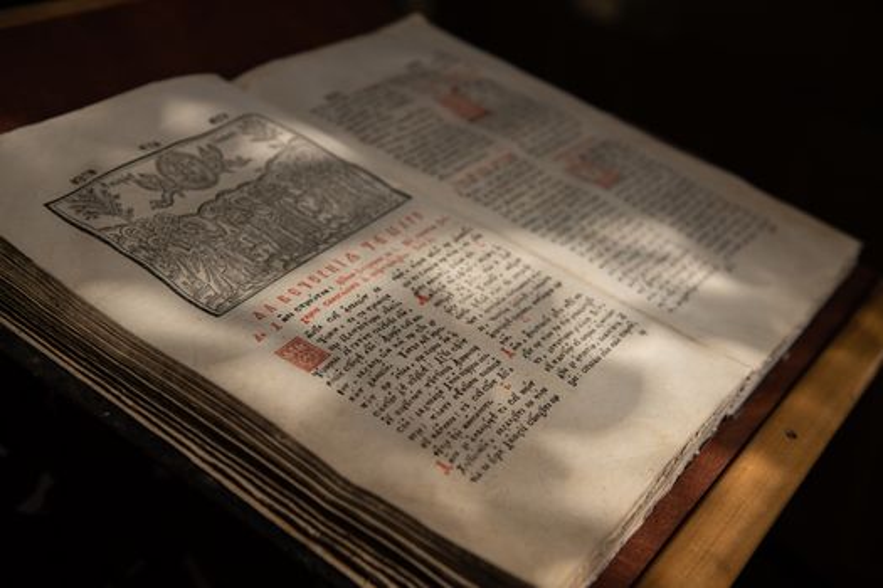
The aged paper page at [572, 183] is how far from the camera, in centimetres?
50.9 centimetres
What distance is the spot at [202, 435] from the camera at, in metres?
0.370 metres
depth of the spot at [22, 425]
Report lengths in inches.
17.6 inches
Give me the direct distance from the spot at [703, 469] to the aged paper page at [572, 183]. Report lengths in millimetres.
151 millimetres
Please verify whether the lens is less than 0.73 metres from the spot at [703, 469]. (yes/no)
yes
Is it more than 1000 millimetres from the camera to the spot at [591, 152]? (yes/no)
no
